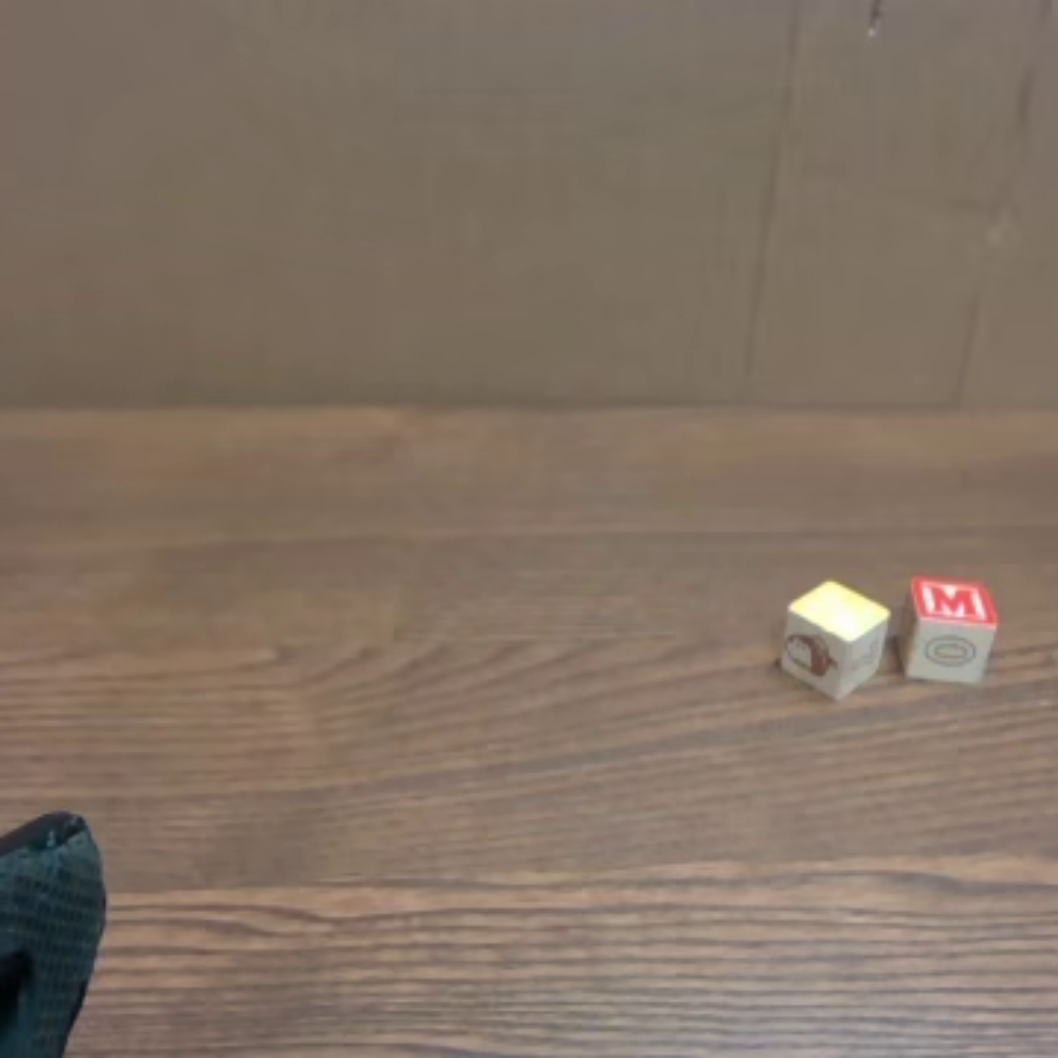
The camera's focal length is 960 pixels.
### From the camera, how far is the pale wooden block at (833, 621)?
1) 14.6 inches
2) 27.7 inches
1

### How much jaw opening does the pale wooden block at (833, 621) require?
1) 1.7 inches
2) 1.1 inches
1

